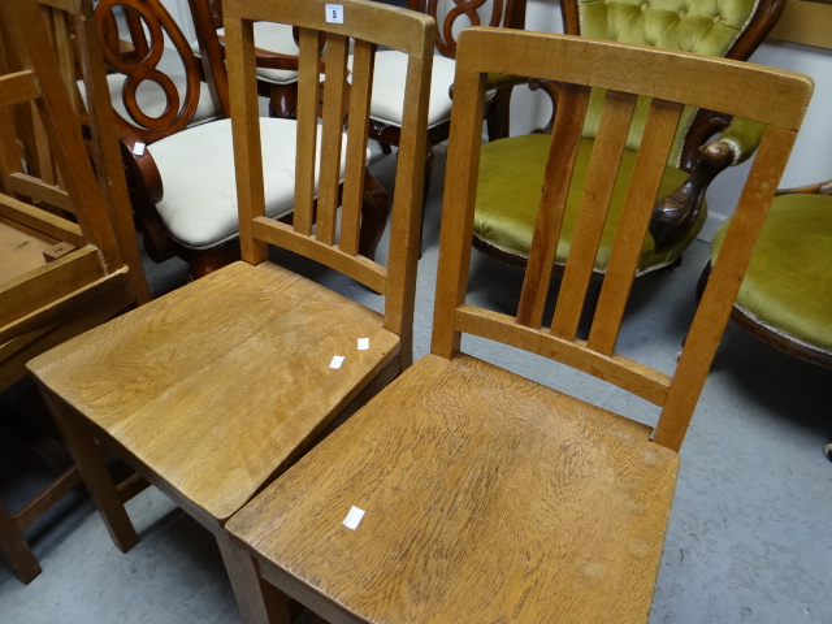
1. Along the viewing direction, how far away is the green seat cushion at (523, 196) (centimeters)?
178.1
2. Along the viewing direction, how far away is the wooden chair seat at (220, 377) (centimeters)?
122.6
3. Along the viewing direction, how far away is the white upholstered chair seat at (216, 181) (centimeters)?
169.0
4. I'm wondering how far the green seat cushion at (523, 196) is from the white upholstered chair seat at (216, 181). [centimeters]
61.7
